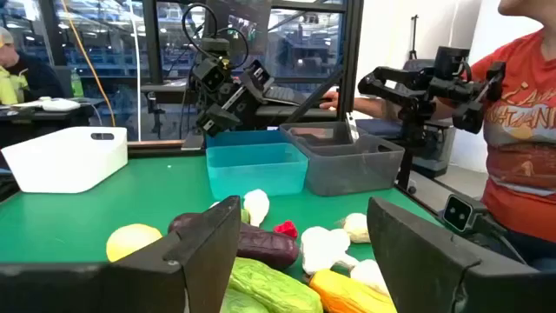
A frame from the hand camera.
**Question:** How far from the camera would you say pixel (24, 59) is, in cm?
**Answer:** 223.9

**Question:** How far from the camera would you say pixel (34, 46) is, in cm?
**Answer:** 287.8

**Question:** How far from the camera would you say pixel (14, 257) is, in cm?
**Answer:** 37.3

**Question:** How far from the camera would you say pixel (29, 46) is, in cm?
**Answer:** 286.6

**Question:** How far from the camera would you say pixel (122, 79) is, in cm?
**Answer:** 326.9

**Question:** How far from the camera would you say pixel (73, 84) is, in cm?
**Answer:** 255.3

